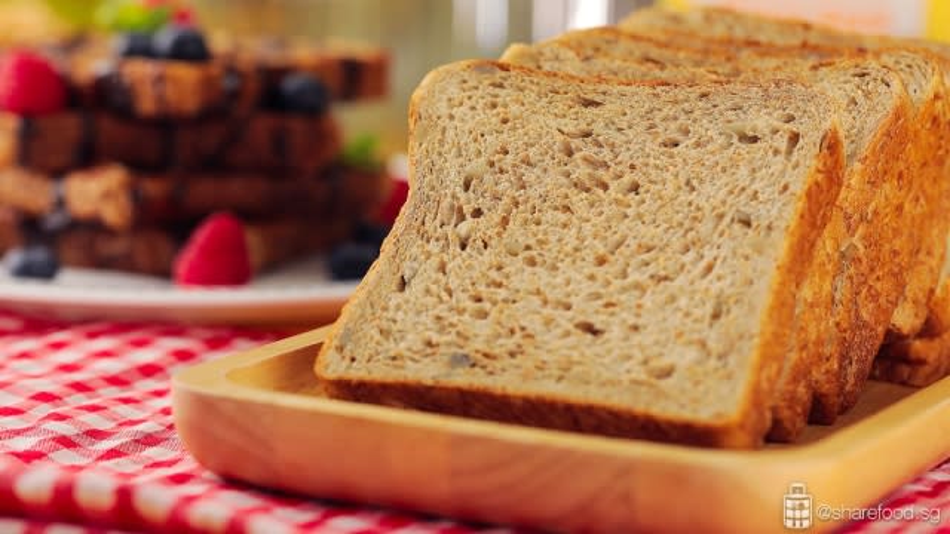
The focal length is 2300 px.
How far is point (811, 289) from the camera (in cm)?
55.1
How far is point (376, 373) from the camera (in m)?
0.556
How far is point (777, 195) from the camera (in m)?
0.545
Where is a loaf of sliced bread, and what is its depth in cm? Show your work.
Location: (595, 252)
Edges: (324, 346), (836, 190)
Size in pixels = √((836 − 324)² + (346 − 190)²) = 535 px
Actual size ≈ 13.0 cm
Depth = focal length × actual size / size in pixels = 2300 × 13.0 / 535 = 55.9 cm
